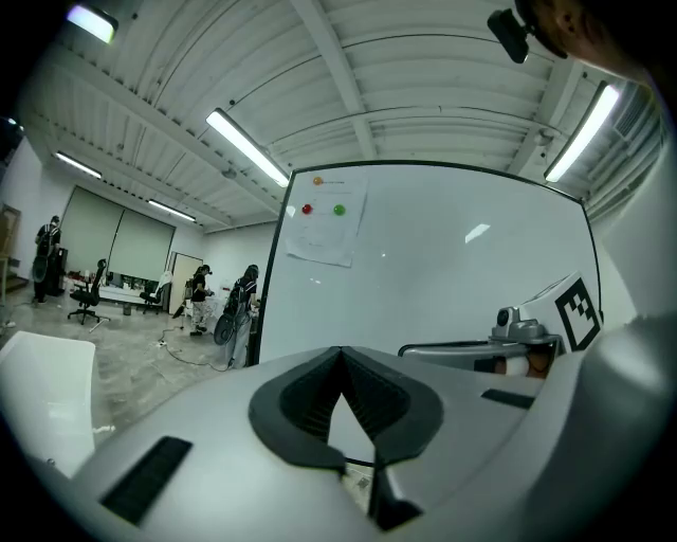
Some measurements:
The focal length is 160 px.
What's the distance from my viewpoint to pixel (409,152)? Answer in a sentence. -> The distance from the camera to pixel (409,152) is 1.52 metres.
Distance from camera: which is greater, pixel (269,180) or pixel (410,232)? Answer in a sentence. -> Between pixel (269,180) and pixel (410,232), the greater distance from the camera belongs to pixel (269,180).
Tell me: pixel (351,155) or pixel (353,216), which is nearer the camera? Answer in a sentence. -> Comparing pixel (351,155) and pixel (353,216), the smaller distance from the camera belongs to pixel (353,216).
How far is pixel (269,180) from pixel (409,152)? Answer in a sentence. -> Pixel (269,180) and pixel (409,152) are 2.13 metres apart.
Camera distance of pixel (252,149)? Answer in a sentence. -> The depth of pixel (252,149) is 1.30 metres.
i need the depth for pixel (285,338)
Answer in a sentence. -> Measured from the camera, pixel (285,338) is 0.42 metres away.
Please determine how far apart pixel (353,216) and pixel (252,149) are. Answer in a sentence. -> From pixel (353,216) to pixel (252,149) it is 1.68 metres.
